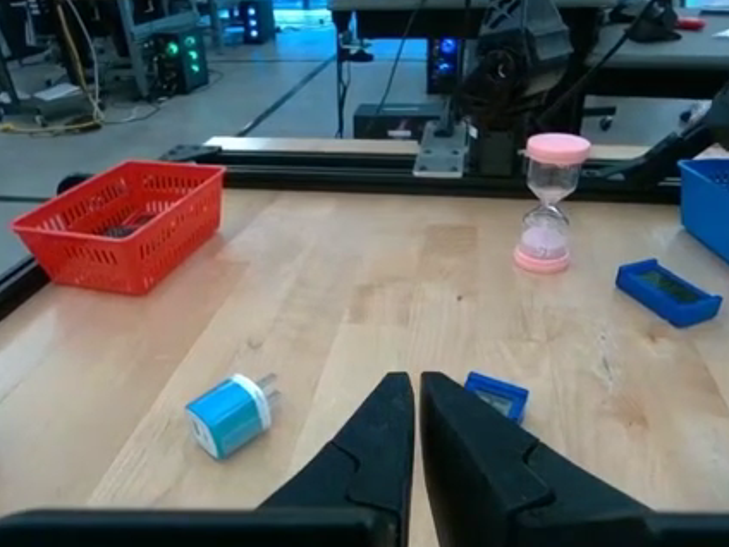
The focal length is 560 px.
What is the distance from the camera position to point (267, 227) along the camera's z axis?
0.526m

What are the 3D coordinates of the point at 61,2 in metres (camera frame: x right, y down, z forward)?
(-1.951, -1.738, 3.583)

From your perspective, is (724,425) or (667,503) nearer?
(667,503)

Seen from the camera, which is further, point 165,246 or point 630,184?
point 630,184

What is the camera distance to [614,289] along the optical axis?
41.2 centimetres

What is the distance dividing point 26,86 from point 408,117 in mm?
2722

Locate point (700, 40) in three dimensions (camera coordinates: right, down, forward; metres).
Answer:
(0.515, -0.356, 0.862)

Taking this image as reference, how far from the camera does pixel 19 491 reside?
273mm

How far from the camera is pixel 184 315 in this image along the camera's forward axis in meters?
0.405

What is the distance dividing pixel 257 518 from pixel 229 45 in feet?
19.391

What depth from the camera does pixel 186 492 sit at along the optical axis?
0.886 ft

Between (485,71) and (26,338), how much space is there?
43.7cm

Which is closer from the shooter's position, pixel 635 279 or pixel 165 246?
pixel 635 279

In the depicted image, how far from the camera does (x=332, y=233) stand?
1.673 feet

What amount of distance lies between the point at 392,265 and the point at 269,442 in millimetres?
201

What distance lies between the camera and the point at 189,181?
0.522m

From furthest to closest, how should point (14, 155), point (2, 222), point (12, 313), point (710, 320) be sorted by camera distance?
point (14, 155) > point (2, 222) > point (12, 313) > point (710, 320)

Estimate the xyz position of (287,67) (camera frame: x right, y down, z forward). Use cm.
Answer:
(-66.1, -176.5, 483.8)

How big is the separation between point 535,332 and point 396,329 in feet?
0.306

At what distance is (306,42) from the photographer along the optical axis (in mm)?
5226

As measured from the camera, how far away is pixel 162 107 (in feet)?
13.288

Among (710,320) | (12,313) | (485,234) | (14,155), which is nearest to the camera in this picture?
(710,320)

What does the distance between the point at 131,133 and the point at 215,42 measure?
194.8 centimetres
